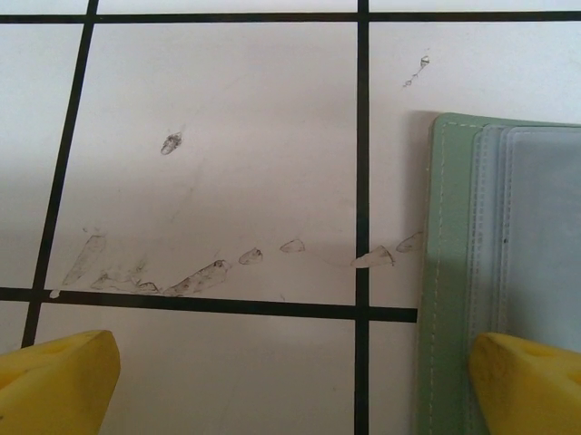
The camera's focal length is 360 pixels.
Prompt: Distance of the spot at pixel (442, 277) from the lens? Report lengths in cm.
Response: 10.4cm

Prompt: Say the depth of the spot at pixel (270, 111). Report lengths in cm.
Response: 11.9cm

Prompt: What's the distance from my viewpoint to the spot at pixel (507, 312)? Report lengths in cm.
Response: 10.0cm

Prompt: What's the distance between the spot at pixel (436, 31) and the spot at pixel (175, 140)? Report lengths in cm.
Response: 9.6cm

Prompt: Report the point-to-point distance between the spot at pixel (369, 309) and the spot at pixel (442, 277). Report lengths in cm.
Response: 2.3cm

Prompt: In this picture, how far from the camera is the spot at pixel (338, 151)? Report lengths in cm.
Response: 11.4cm

